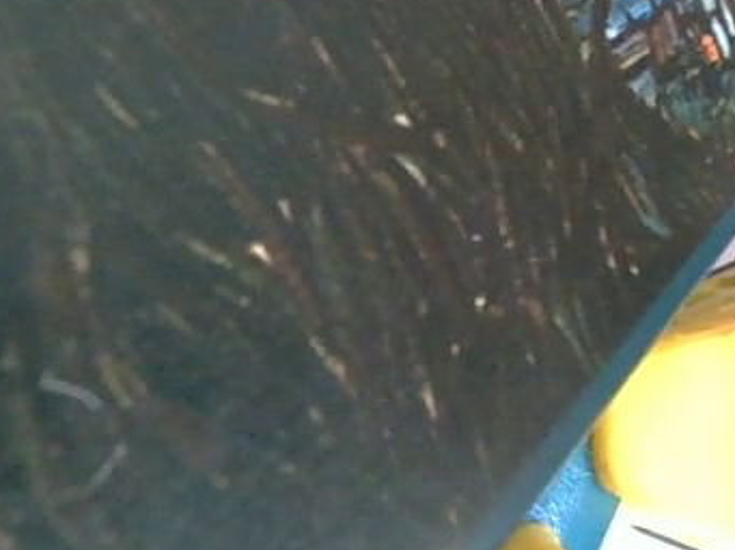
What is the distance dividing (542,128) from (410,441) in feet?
0.080

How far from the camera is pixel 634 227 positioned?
0.062 metres

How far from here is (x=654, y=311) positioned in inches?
2.44

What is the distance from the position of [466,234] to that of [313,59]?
1.4cm

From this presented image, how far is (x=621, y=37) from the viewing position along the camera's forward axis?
0.217 ft

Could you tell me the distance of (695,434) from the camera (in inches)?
3.64

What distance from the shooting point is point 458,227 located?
5.3 centimetres

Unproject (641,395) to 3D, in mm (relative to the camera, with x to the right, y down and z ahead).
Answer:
(31, 14, 95)

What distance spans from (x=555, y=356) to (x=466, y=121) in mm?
16

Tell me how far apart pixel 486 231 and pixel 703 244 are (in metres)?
0.024

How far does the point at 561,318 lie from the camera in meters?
0.056

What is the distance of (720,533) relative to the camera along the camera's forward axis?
0.299ft

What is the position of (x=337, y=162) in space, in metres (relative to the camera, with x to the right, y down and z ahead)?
(-0.002, -0.006, 0.049)

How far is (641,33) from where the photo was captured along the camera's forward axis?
0.068m

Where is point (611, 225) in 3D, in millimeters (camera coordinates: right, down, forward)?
(18, -4, 61)

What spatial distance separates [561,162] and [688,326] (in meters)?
0.048

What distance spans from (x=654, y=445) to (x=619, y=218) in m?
0.042

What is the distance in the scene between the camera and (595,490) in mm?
97
